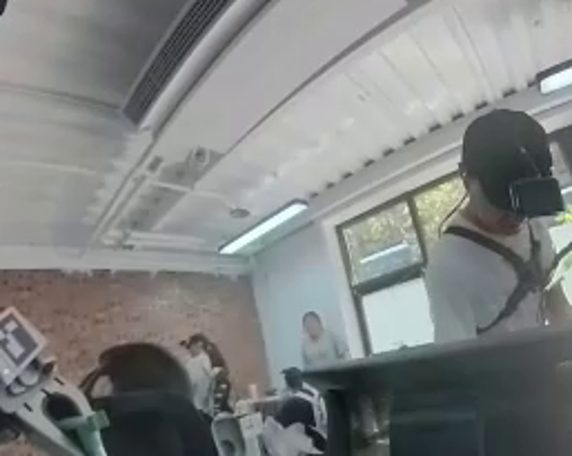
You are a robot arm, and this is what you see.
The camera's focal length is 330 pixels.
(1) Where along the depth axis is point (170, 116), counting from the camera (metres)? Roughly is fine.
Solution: 2.50 m
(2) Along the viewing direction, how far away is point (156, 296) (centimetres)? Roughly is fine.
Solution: 449 cm
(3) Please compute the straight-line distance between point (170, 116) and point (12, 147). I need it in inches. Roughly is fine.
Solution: 60 in
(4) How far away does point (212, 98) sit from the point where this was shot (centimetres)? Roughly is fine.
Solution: 242 cm
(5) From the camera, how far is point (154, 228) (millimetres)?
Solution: 4131 mm
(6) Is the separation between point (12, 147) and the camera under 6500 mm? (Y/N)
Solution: Y
